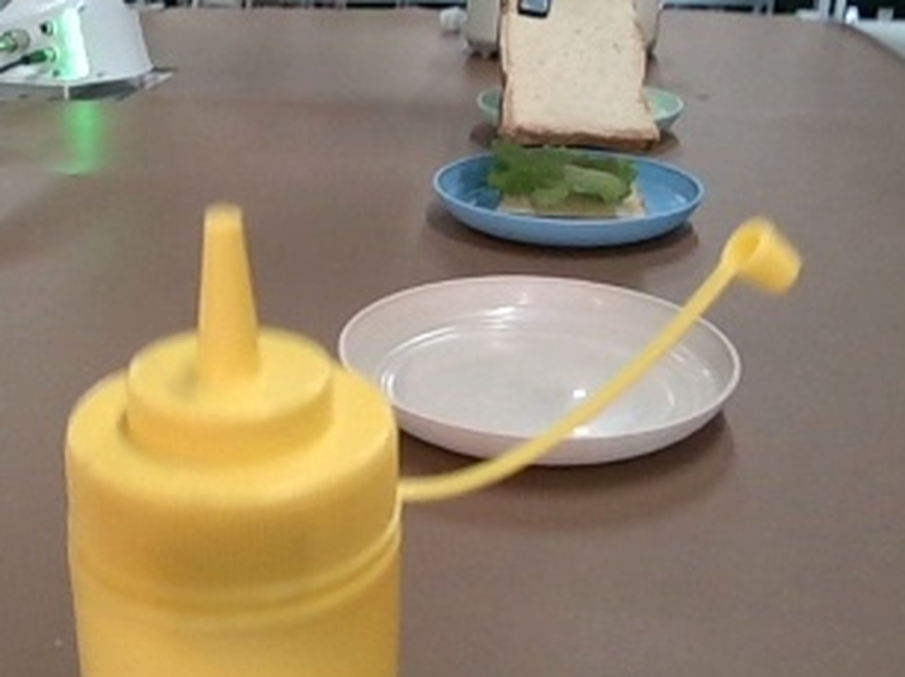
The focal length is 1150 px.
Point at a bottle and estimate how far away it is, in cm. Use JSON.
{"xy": [238, 672], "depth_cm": 19.0}
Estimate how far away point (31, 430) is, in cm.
55.4
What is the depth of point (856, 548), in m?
0.445
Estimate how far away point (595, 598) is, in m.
0.420
